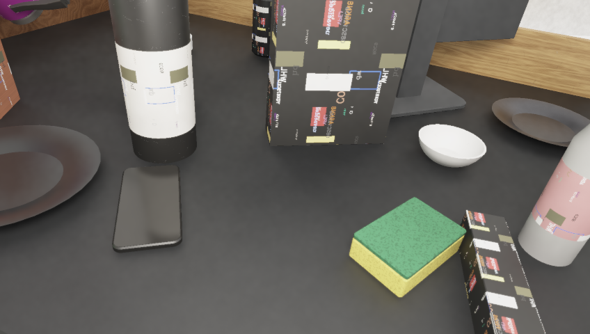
Any idea how far the surface at <109, 134> is from the surface at <556, 170>? -> 57.9 centimeters
Need the farther of the phone at <148, 209> and the bowl at <451, 145> from the camera. -> The bowl
Guess how far the sponge at <406, 245> is from the lens. -> 41.1 centimeters
